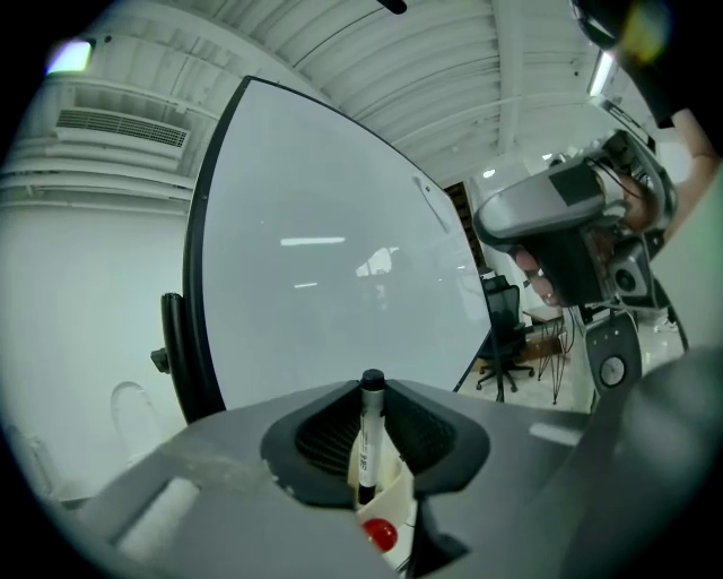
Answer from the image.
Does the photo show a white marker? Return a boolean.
true
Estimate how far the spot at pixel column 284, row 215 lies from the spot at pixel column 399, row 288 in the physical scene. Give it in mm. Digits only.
245
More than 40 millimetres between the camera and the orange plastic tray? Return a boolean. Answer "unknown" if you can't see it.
unknown
